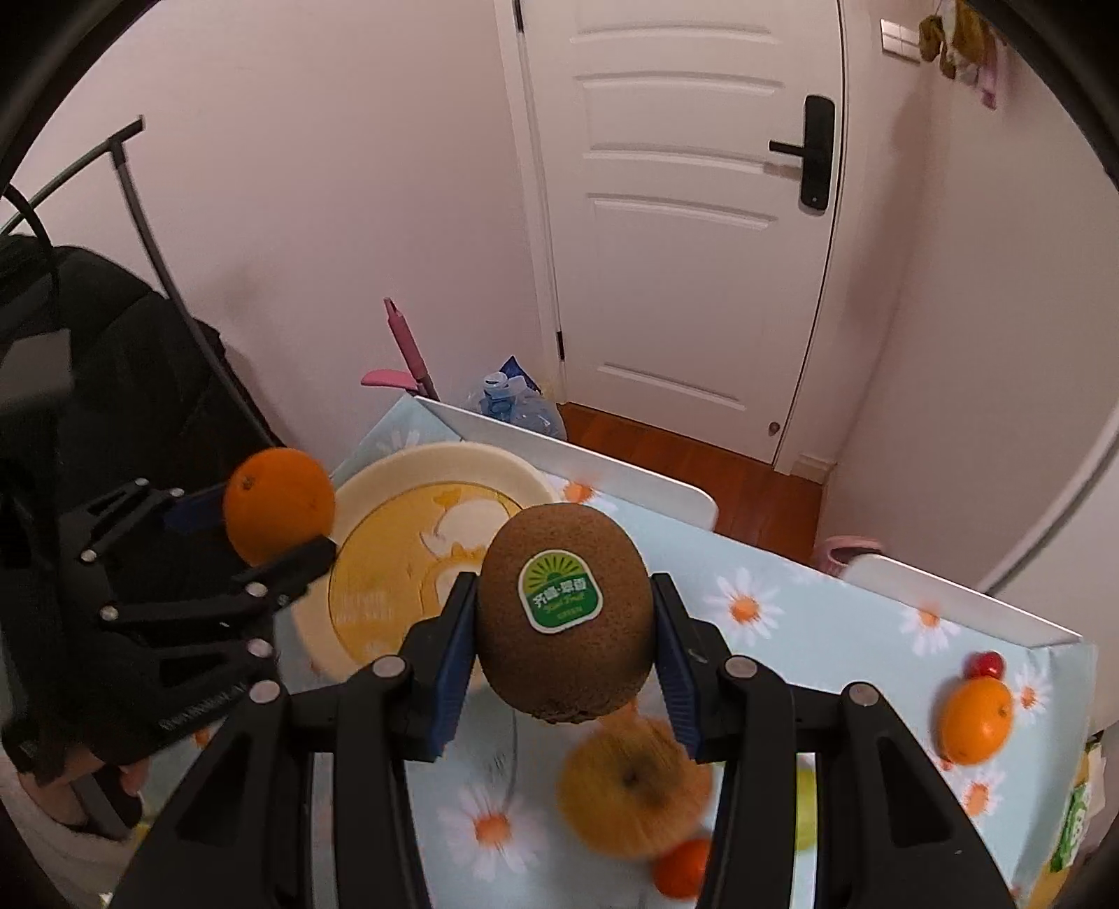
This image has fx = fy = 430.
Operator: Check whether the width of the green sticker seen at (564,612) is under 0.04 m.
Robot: Yes
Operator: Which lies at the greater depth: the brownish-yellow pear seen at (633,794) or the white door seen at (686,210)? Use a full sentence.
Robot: Of the brownish-yellow pear seen at (633,794) and the white door seen at (686,210), the more distant from the viewpoint is the white door.
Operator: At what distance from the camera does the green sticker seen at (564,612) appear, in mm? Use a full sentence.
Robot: Looking through the camera, the green sticker seen at (564,612) is about 93 mm away.
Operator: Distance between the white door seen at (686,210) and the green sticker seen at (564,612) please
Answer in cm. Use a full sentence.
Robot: The 3D distance between the white door seen at (686,210) and the green sticker seen at (564,612) comes to 106.0 cm.
